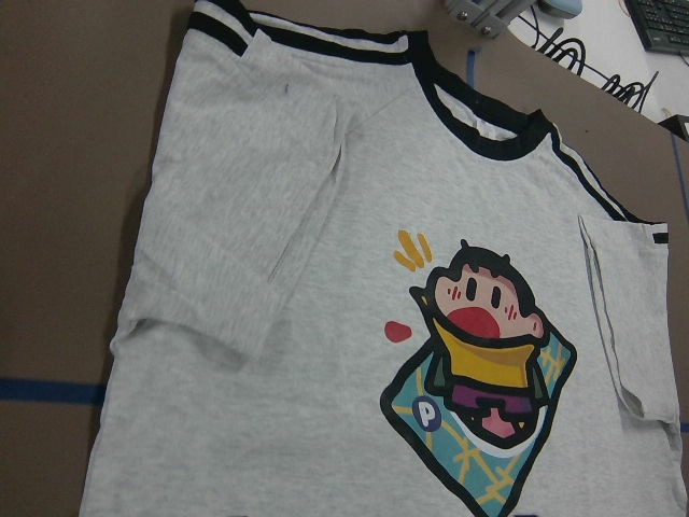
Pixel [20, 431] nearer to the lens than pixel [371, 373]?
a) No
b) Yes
b) Yes
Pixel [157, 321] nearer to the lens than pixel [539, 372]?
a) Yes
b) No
a) Yes
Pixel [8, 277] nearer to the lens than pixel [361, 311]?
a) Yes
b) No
a) Yes
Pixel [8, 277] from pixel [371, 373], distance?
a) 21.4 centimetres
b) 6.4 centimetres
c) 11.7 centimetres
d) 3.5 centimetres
a) 21.4 centimetres
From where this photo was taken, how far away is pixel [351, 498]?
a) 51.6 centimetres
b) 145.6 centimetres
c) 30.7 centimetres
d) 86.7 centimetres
c) 30.7 centimetres
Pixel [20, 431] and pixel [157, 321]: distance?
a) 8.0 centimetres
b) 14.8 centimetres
a) 8.0 centimetres
